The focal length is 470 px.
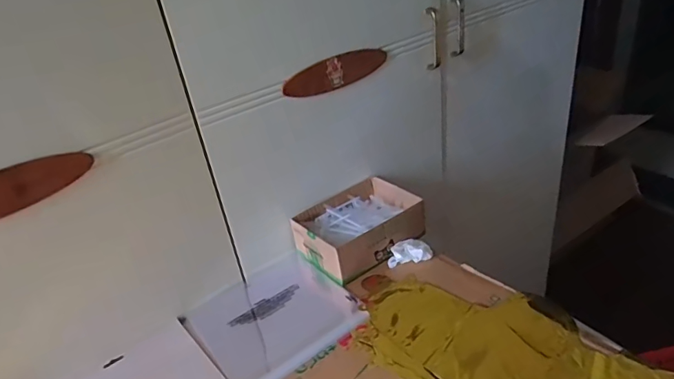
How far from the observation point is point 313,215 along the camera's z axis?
79.2cm

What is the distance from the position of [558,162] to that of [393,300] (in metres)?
0.90

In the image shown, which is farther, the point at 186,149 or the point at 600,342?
the point at 186,149

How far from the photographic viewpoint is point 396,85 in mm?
926

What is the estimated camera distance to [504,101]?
4.423 feet

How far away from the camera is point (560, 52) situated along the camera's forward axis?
1.20 meters

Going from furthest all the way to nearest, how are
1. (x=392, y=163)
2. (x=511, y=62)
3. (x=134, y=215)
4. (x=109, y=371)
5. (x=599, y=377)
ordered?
1. (x=511, y=62)
2. (x=392, y=163)
3. (x=134, y=215)
4. (x=109, y=371)
5. (x=599, y=377)

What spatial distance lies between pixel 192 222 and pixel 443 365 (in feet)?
1.38

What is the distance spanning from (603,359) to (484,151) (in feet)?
3.15

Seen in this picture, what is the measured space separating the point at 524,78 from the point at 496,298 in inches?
33.08

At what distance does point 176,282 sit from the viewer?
2.356 feet

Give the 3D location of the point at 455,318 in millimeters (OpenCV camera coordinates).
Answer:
(157, 170, 626)

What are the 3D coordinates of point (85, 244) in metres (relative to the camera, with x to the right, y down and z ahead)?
(-0.345, 0.075, 0.651)

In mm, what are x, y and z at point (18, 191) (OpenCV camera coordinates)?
(-349, 2, 518)

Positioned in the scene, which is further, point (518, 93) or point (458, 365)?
point (518, 93)

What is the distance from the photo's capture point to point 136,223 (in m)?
0.69

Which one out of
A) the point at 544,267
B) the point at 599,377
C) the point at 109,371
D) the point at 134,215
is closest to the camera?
the point at 599,377

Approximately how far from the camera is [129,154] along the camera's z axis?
67.5 cm

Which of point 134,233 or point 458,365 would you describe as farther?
point 134,233

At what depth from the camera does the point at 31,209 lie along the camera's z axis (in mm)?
606

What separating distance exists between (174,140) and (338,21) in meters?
0.49

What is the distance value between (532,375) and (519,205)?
1006 mm

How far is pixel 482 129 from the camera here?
1.42 m
